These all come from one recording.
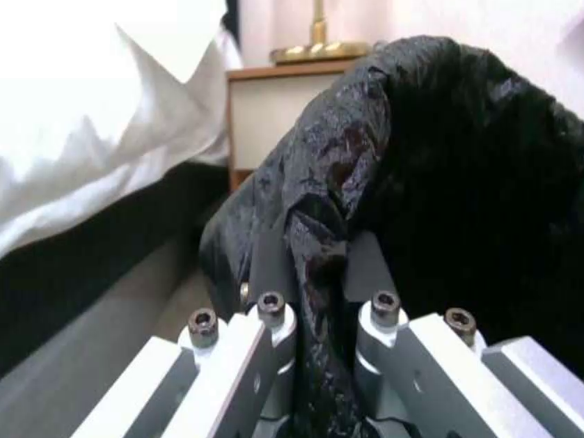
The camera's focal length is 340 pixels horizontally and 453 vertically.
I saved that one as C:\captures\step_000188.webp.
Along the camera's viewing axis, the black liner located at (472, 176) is 0.183 metres out.
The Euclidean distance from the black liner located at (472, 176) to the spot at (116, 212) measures 0.502 metres.
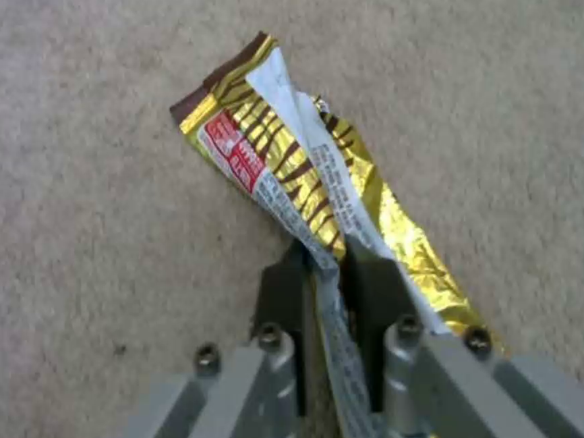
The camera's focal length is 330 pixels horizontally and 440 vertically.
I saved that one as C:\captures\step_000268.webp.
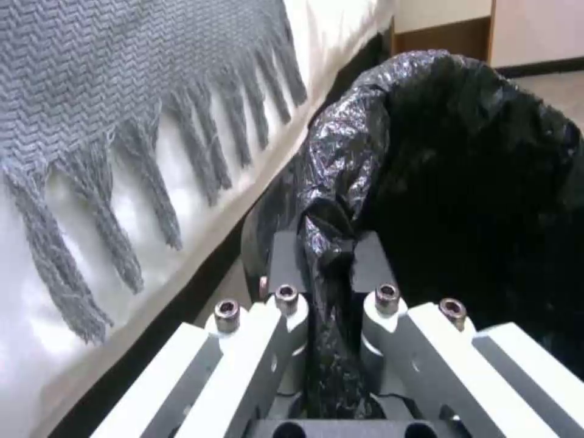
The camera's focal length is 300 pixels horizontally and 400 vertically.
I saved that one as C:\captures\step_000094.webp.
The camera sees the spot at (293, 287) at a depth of 0.103 metres.
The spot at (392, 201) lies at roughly 0.176 metres from the camera.
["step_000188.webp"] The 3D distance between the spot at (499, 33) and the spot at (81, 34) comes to 0.921 metres.
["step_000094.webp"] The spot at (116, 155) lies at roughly 0.244 metres from the camera.
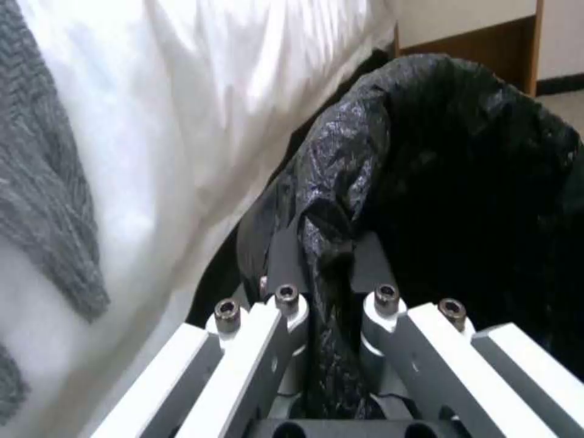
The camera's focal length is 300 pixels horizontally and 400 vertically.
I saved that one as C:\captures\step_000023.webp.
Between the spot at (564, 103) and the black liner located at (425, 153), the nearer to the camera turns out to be the black liner located at (425, 153).
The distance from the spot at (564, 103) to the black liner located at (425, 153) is 1.283 metres.
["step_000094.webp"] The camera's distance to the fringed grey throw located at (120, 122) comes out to 0.248 metres.
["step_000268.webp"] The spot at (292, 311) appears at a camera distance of 0.100 metres.
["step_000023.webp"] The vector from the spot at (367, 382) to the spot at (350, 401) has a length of 0.008 metres.
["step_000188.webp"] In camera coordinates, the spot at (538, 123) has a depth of 0.178 metres.
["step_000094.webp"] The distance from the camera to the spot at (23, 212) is 0.190 metres.
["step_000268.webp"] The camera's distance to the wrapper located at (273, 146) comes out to 0.134 metres.
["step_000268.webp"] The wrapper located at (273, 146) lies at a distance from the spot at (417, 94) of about 0.071 metres.
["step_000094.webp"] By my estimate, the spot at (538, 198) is 0.181 metres from the camera.
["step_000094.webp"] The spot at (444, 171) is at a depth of 0.177 metres.
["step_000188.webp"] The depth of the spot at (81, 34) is 0.417 metres.
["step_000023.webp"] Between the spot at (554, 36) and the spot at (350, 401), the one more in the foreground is the spot at (350, 401).
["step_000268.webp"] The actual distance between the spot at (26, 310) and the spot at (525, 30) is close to 0.240 metres.
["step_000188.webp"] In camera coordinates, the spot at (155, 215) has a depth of 0.637 metres.
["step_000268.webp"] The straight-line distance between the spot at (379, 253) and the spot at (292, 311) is 0.040 metres.
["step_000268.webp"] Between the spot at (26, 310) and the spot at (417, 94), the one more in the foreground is the spot at (26, 310).
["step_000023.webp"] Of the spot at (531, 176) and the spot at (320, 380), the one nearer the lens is the spot at (320, 380).
